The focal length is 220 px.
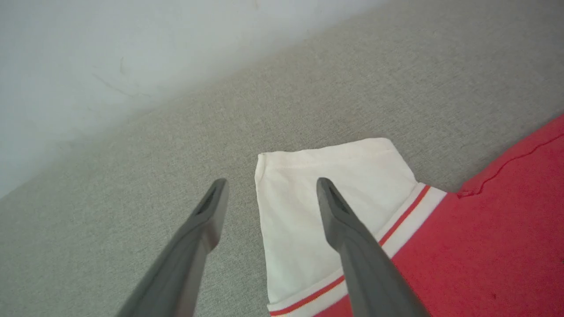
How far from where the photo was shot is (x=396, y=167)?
7.63 inches

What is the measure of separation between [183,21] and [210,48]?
0.193 feet

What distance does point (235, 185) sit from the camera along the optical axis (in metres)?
0.21

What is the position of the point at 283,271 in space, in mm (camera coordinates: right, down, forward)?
(2, 84, 174)

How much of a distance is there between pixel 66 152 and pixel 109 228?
0.32 m

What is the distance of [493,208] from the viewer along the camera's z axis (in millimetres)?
169

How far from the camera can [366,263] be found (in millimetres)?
65

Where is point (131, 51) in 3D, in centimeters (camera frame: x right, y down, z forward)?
(-22.2, -17.3, 31.0)

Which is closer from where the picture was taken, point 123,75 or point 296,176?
point 296,176

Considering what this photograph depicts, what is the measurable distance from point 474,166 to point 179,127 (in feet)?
1.01

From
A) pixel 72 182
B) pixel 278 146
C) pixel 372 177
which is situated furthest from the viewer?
pixel 72 182

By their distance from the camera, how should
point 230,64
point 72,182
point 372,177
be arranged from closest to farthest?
point 372,177 < point 72,182 < point 230,64

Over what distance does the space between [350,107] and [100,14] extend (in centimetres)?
32.8

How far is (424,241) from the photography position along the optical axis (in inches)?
6.54

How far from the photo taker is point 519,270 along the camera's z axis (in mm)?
150

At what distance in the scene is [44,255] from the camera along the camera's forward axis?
0.22 m

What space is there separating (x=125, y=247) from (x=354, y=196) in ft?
0.72

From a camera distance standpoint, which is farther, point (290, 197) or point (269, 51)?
point (269, 51)

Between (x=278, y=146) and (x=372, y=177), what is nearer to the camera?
(x=372, y=177)

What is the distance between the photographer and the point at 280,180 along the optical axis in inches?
8.10

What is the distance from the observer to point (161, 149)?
0.815 ft

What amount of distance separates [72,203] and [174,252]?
0.888 ft

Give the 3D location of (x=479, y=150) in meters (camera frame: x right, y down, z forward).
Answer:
(0.179, -0.016, 0.189)
